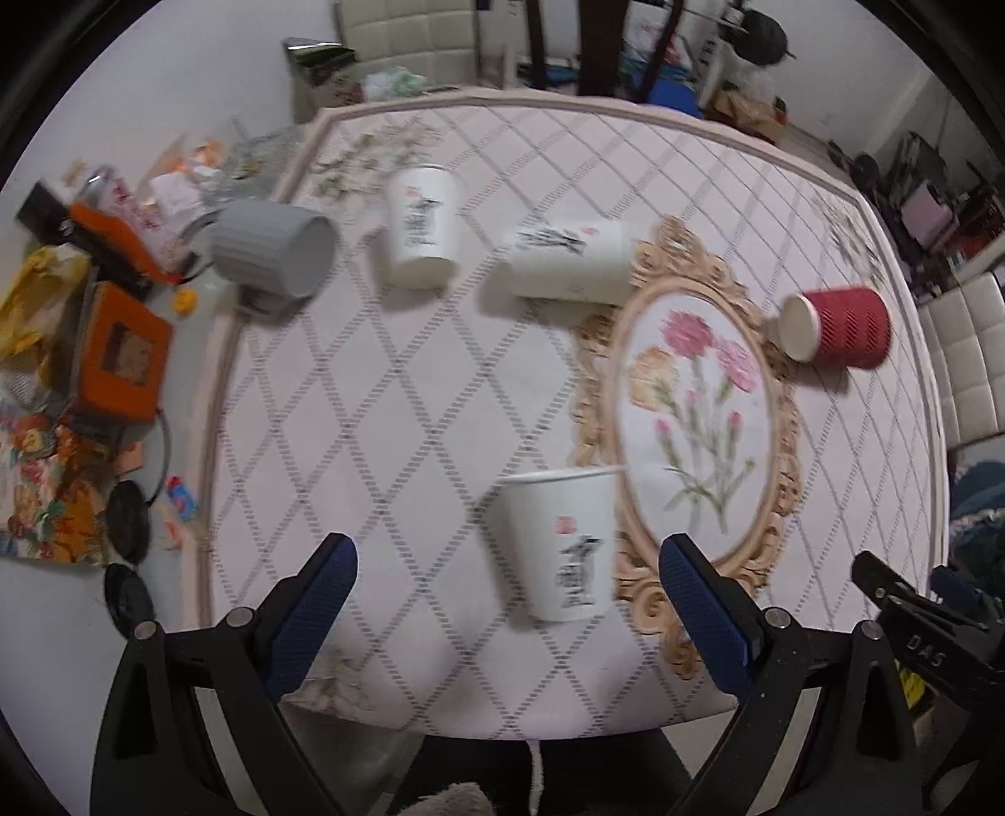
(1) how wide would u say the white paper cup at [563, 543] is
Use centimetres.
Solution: 5.9 centimeters.
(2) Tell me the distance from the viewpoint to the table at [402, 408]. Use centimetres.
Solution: 28.2 centimeters.
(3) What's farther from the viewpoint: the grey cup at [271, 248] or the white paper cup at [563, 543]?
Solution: The grey cup.
